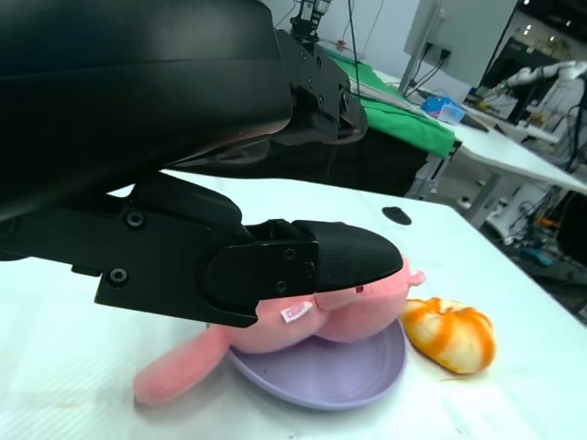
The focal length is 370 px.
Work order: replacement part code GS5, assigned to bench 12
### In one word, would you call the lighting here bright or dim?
Bright

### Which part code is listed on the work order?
GS5

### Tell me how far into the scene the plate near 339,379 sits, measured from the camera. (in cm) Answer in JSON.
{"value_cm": 33.2}

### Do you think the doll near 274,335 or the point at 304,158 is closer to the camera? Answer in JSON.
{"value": "doll near 274,335"}

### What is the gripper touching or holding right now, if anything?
A pink plush toy

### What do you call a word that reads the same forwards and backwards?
It is called a palindrome.

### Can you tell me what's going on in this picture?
A black robot gripper reaches over a pink plush toy on a purple plate, with an orange-and-white bread-like item beside it on a white table.

